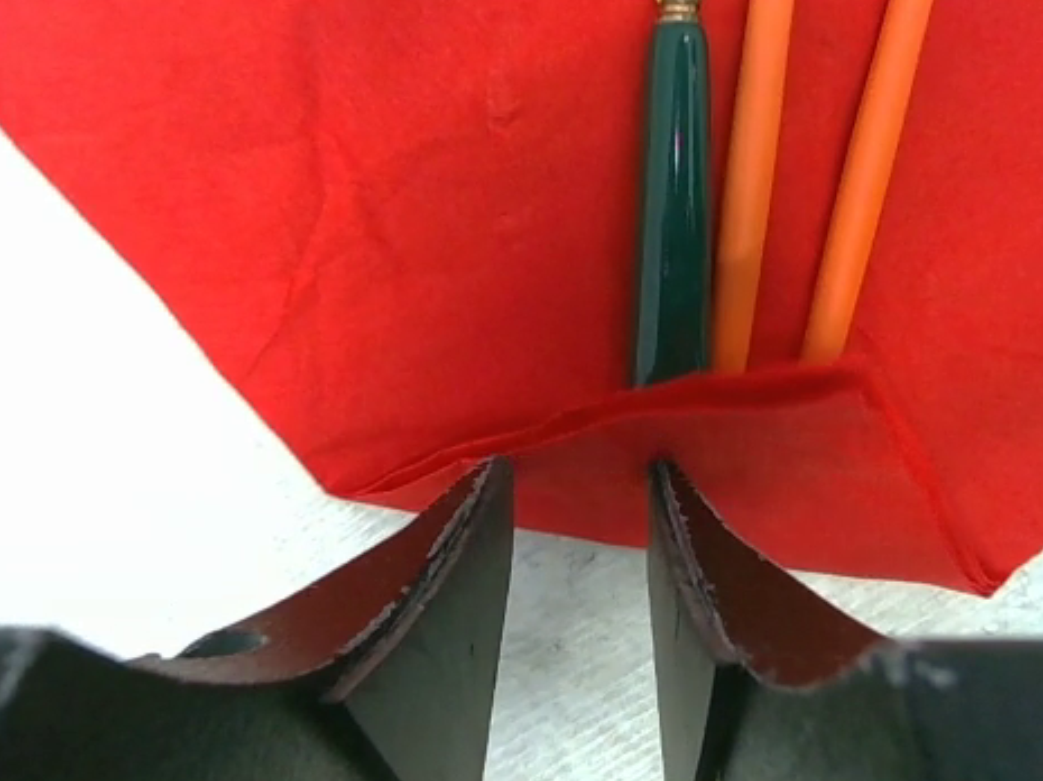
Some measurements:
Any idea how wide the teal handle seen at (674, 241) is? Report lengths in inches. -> 0.5 in.
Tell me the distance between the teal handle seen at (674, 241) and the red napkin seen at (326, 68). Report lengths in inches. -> 2.6 in.
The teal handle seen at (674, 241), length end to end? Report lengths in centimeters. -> 6.0 cm.
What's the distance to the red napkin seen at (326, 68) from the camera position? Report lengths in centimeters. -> 14.6 cm.
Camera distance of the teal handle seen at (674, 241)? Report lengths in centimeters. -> 15.2 cm.
